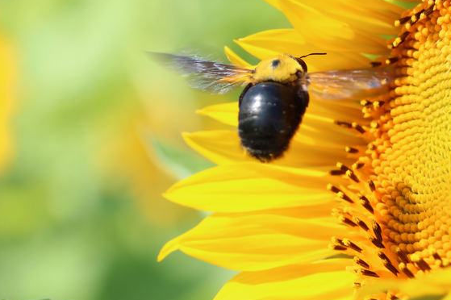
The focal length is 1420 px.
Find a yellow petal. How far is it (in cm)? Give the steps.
Position in the image: (255, 241)
Opposite edges: (162, 247), (340, 229)
Span in the image = sqrt((340 - 162)**2 + (247 - 229)**2) = 179 px
True span ~ 3.6 cm
Depth = focal length * true span / span in the image = 1420 * 3.6 / 179 = 28.6 cm
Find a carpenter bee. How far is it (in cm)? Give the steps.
Position in the image: (277, 93)
Opposite edges: (156, 55), (384, 91)
Span in the image = sqrt((384 - 156)**2 + (91 - 55)**2) = 231 px
True span ~ 4.9 cm
Depth = focal length * true span / span in the image = 1420 * 4.9 / 231 = 30.1 cm
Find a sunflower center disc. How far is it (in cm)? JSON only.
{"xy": [444, 125], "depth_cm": 27.7}
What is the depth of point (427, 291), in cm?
23.2
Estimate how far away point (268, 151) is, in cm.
29.4
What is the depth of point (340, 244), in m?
0.288
